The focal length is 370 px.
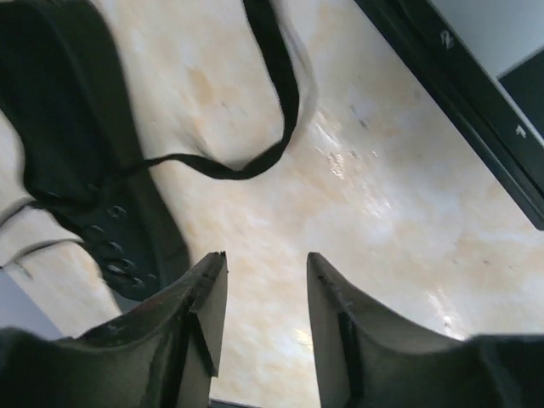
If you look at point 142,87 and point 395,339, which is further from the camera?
point 142,87

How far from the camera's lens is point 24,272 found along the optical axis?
60.1 centimetres

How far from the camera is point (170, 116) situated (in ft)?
0.71

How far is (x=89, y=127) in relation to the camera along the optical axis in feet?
0.70

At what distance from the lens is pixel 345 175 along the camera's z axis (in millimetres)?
174

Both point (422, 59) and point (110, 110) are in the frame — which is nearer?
point (422, 59)

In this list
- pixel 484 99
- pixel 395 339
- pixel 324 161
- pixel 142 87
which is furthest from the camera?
pixel 142 87

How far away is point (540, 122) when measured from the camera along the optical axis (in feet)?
0.34

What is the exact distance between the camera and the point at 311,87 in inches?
6.24

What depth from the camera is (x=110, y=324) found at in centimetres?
7.7

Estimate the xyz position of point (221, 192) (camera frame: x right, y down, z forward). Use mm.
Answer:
(-31, -7, 228)

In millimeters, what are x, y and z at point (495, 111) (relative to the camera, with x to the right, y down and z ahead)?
(67, -28, 109)

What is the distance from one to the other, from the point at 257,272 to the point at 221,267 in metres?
0.13

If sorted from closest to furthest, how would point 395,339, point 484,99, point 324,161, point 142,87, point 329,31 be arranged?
point 395,339
point 484,99
point 329,31
point 324,161
point 142,87

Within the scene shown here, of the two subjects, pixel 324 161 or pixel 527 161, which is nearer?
pixel 527 161

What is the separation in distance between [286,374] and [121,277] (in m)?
0.16

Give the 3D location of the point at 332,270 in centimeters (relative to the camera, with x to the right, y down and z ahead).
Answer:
(1.9, 2.1, 11.8)

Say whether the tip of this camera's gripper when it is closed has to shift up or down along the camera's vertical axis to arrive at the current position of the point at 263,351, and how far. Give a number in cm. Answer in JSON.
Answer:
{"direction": "down", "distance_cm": 10.4}

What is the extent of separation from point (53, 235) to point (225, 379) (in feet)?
0.85

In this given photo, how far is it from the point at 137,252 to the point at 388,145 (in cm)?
17.8

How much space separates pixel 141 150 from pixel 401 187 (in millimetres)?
166

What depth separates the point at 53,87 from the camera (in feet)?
0.65

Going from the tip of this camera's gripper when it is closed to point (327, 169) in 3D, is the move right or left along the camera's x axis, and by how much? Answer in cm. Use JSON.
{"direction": "right", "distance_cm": 3.0}

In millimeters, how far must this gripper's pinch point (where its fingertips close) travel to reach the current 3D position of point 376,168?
63

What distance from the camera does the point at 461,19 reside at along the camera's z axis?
0.332ft

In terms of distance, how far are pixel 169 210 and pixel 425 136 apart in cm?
18.3

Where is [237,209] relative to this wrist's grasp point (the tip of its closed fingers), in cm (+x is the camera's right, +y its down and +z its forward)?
(-1.8, -1.8, 8.0)
